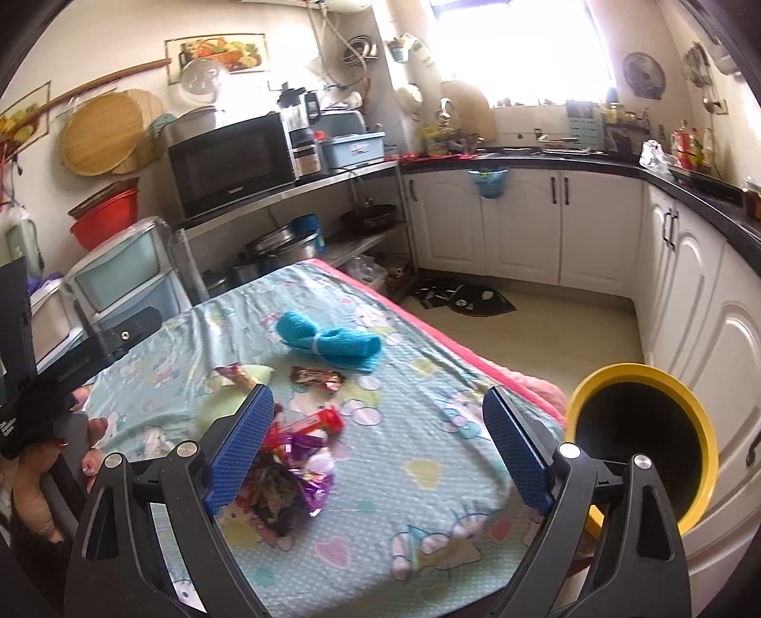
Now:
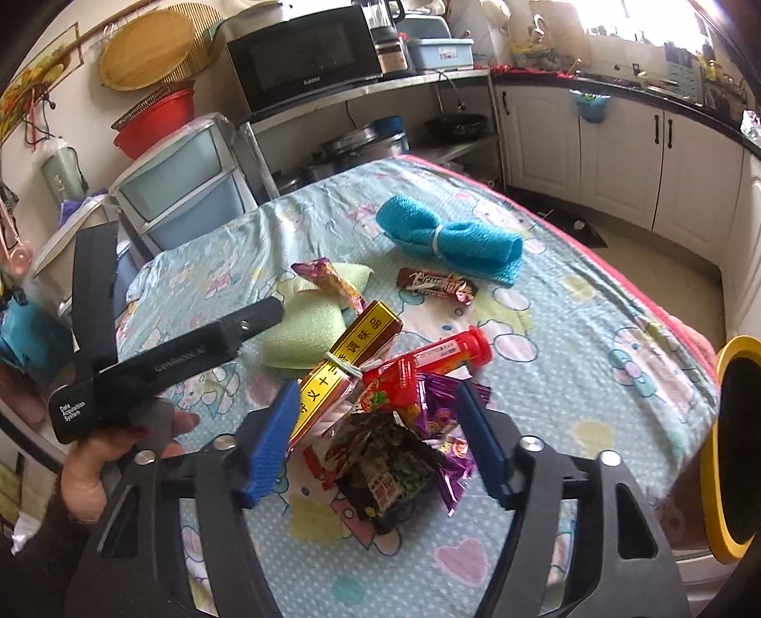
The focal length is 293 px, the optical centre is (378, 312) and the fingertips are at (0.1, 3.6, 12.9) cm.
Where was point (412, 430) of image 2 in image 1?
[284, 464]
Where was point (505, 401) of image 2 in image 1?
[357, 451]
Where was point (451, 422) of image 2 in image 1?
[310, 461]
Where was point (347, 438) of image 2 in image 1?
[251, 473]
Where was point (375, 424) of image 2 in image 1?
[266, 464]
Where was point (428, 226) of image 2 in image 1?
[310, 334]
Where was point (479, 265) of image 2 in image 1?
[347, 361]
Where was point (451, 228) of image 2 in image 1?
[325, 335]
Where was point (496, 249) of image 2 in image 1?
[356, 348]
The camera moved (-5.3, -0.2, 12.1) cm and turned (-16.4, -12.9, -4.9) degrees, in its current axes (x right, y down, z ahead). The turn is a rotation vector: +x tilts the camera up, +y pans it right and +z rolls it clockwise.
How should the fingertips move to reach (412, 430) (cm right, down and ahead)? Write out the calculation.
Match in image 1: (284, 464)
Lens distortion: too large to triangulate
Estimated depth ≈ 13.6 cm
Right of the camera ≈ 1.7 cm
Down from the camera ≈ 5.8 cm
Offset = (right, down, depth) - fingertips = (1.7, 5.8, 13.6) - (0.1, 3.6, 12.9) = (1.6, 2.2, 0.7) cm
Would closing now pinch that exact spot? no
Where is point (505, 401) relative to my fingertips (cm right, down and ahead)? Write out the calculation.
Match in image 1: (357, 451)
Lens distortion: too large to triangulate
Estimated depth ≈ 18.3 cm
Right of the camera ≈ 8.9 cm
Down from the camera ≈ 6.2 cm
Offset = (right, down, depth) - fingertips = (8.9, 6.2, 18.3) - (0.1, 3.6, 12.9) = (8.8, 2.6, 5.4) cm
Would closing now pinch that exact spot? no
